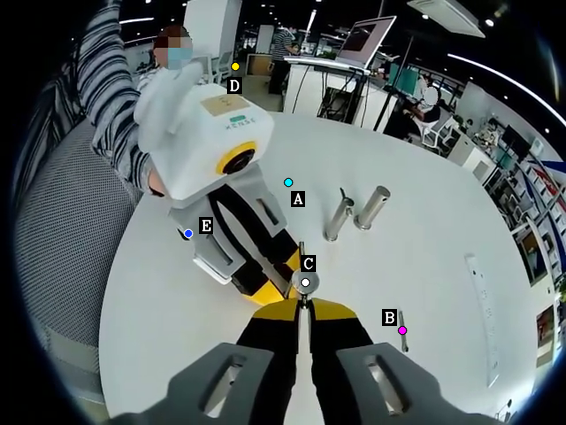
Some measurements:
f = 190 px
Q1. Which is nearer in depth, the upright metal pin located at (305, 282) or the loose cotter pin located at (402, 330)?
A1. the upright metal pin

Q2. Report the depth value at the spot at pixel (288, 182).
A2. 11.1 in

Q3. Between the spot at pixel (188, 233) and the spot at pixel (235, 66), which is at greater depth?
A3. the spot at pixel (235, 66)

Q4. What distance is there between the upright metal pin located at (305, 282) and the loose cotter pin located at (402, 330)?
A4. 5.8 in

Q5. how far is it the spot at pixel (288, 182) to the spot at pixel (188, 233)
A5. 7.6 in

